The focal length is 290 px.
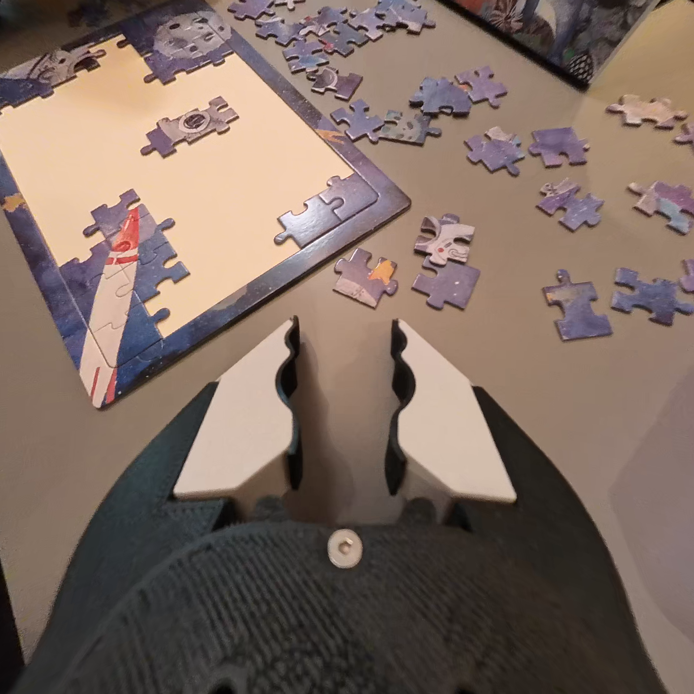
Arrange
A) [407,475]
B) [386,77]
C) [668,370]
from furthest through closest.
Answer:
[386,77] > [668,370] > [407,475]

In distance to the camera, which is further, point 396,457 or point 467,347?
point 467,347

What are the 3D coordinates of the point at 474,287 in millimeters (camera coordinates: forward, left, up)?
(167, -73, 34)

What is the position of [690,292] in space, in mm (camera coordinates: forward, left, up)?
(161, -191, 30)

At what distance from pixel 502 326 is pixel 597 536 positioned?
0.120 m

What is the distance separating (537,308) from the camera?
162 millimetres

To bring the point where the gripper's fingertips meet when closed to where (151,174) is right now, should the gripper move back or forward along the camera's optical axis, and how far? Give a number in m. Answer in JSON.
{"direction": "forward", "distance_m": 0.047}

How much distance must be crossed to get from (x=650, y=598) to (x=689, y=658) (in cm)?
2.1

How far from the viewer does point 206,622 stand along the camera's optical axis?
0.042 metres

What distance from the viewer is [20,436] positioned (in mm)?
150

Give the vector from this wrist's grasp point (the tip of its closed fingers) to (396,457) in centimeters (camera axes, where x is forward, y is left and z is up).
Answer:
(-7.8, -1.3, -4.3)

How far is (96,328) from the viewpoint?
167 mm

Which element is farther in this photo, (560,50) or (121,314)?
(560,50)

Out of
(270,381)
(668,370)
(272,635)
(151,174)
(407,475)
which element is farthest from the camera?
(151,174)

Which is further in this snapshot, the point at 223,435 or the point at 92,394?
the point at 92,394

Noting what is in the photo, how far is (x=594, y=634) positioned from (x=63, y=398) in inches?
8.64

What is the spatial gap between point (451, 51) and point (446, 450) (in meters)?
0.308

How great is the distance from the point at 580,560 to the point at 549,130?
25.6 centimetres

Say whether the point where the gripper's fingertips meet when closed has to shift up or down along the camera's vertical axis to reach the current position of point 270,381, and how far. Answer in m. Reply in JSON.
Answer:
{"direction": "down", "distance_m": 0.025}

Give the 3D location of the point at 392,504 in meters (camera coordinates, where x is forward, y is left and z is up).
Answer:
(0.135, -0.021, -0.073)

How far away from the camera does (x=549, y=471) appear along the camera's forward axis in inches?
2.63

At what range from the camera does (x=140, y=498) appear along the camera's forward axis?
6.1 centimetres

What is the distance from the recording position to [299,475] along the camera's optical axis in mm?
79

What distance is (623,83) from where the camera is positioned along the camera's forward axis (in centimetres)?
21.2

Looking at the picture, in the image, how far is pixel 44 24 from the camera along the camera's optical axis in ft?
0.836

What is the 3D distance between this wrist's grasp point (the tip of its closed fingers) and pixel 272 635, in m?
0.125

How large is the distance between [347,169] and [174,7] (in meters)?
0.244
